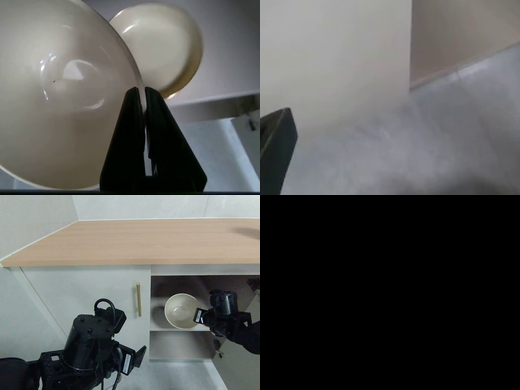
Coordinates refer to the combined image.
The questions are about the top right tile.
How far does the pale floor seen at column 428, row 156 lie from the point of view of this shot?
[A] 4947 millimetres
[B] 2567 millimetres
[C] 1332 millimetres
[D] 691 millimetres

D

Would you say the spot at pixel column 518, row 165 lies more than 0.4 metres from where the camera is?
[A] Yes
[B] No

A

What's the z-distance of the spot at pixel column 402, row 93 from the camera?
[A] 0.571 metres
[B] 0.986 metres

A

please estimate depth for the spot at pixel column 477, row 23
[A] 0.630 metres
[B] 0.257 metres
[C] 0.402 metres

A

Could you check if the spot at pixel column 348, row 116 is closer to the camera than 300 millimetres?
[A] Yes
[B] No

B

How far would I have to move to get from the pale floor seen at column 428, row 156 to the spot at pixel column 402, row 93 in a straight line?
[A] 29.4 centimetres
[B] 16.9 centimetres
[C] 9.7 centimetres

B

